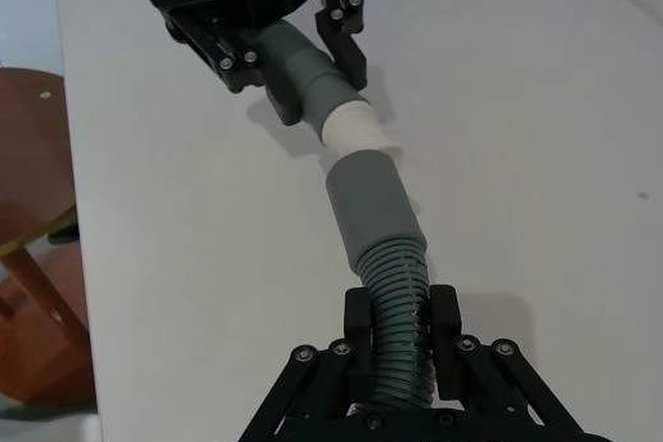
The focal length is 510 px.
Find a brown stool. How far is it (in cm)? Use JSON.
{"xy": [31, 343], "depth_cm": 90.7}
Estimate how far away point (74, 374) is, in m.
0.88
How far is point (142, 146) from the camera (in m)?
0.33
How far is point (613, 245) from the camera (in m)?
0.28
